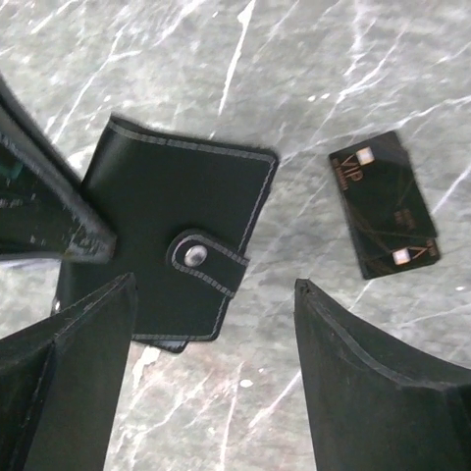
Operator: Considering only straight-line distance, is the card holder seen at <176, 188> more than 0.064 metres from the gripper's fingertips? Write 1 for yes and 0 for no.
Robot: 0
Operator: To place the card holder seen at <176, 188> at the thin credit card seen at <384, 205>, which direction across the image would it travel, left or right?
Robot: Right.
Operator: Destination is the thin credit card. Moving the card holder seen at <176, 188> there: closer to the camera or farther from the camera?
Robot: Farther.
